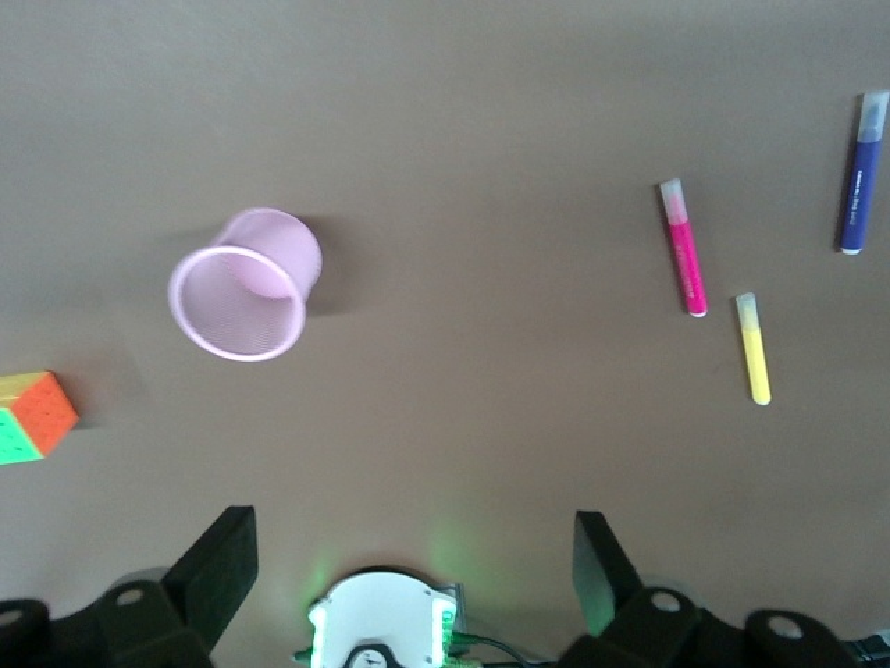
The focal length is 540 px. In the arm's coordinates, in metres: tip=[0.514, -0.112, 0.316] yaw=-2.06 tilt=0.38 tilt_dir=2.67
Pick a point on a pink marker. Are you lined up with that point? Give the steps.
Pink marker: pixel (672, 191)
Going straight down, the gripper lands at: (432, 240)
Gap right in the picture ≈ 0.195 m
Gap up in the picture ≈ 0.039 m
Picture right, in the arm's axes = (cos(yaw), sin(yaw)) = (cos(-2.06), sin(-2.06)) = (-0.470, -0.883)
Picture up, in the arm's axes = (-sin(yaw), cos(yaw)) = (0.883, -0.470)
Move = gap right * picture right + gap up * picture up = 0.195 * (-0.470, -0.883) + 0.039 * (0.883, -0.470) = (-0.057, -0.191) m
Goal = tip + move = (0.514, -0.112) + (-0.057, -0.191) = (0.457, -0.303) m
Length of the move = sqrt((-0.057)^2 + (-0.191)^2) = 0.199 m
Lined up (within 0.02 m)? 0.199 >= 0.02, so no
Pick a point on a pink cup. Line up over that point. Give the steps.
Pink cup: pixel (239, 292)
Going straight down, the gripper lands at: (432, 240)
Gap right in the picture ≈ -0.163 m
Gap up in the picture ≈ -0.036 m
Picture right, in the arm's axes = (cos(yaw), sin(yaw)) = (cos(-2.06), sin(-2.06)) = (-0.470, -0.883)
Picture up, in the arm's axes = (-sin(yaw), cos(yaw)) = (0.883, -0.470)
Move = gap right * picture right + gap up * picture up = -0.163 * (-0.470, -0.883) + (-0.036) * (0.883, -0.470) = (0.045, 0.161) m
Goal = tip + move = (0.514, -0.112) + (0.045, 0.161) = (0.559, 0.049) m
Length of the move = sqrt(0.045^2 + 0.161^2) = 0.167 m
Already lined up (within 0.02 m)? 0.167 >= 0.02, so no
